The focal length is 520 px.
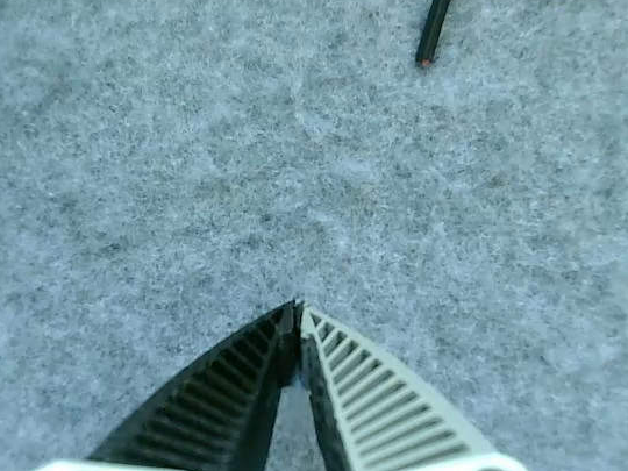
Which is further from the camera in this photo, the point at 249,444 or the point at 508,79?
the point at 508,79

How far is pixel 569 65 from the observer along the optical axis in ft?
0.443

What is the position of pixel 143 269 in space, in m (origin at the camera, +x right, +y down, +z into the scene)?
(-0.045, 0.009, 0.140)

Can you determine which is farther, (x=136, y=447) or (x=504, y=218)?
(x=504, y=218)

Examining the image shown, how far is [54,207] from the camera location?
14.4 centimetres

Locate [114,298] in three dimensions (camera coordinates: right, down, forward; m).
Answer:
(-0.053, 0.017, 0.140)

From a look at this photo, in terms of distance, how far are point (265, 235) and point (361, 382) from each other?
0.054m

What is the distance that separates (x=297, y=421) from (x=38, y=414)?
2.70 inches

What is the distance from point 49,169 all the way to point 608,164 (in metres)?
0.147

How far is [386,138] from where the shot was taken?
0.450 feet

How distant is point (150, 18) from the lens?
0.479 feet

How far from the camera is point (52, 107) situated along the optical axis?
146mm

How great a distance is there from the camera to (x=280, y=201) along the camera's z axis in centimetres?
13.8

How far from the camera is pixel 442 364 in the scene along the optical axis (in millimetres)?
131

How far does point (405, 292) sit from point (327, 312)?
2.1 centimetres

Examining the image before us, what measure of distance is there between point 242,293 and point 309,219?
0.026 metres

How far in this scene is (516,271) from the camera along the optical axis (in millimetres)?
131

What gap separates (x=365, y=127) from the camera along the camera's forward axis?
138 millimetres

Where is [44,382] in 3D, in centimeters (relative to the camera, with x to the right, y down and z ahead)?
(-7.1, 3.9, 14.0)

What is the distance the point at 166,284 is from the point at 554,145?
0.106m

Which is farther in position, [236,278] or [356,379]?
[236,278]
